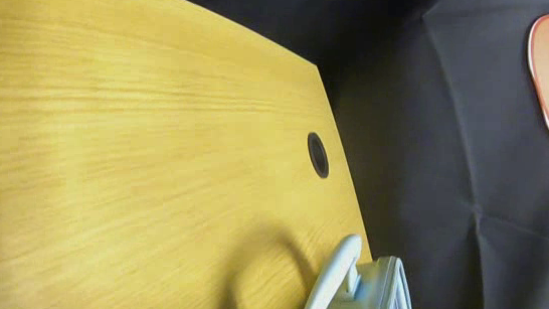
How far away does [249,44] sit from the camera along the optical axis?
0.247m

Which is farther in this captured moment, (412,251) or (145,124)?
(412,251)

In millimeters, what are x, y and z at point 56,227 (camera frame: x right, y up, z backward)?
(-66, -23, -77)

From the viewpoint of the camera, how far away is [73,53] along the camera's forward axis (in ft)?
0.316

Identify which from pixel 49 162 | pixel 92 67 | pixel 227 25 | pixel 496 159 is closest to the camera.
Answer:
pixel 49 162

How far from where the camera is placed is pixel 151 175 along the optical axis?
0.395 ft

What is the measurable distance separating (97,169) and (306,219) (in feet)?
0.621

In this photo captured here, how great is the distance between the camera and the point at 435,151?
40.8cm

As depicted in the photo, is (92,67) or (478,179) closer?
(92,67)

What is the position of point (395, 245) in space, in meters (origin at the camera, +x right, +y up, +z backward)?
(0.188, -0.156, -0.448)

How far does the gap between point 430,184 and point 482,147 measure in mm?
99

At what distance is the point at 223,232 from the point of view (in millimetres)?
153

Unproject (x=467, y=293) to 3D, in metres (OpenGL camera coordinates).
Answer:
(0.313, -0.247, -0.401)

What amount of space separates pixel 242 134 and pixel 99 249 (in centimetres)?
12.5

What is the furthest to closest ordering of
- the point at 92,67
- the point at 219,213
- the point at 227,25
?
1. the point at 227,25
2. the point at 219,213
3. the point at 92,67

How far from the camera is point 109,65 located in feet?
0.367

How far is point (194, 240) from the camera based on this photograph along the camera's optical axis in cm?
13.2

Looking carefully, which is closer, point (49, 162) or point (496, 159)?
point (49, 162)

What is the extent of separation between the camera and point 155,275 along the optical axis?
106 millimetres

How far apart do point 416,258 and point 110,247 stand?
1.523 feet

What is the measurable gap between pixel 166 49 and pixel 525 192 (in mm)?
485

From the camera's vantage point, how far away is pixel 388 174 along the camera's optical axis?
0.440 m

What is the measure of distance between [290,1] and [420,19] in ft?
0.660
